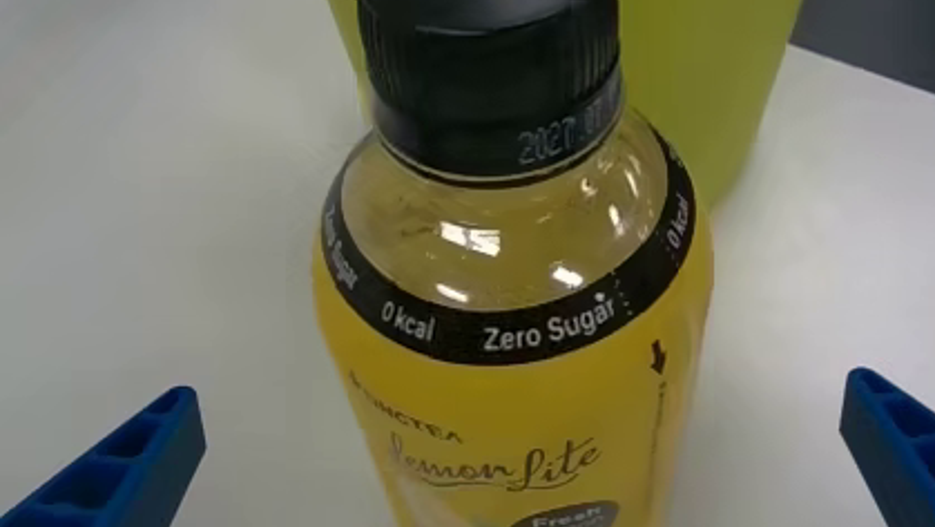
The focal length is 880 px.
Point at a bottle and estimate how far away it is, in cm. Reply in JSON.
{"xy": [514, 304], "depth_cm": 11.2}
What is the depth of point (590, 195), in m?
0.114
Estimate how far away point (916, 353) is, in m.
0.289
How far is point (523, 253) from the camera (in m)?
0.111
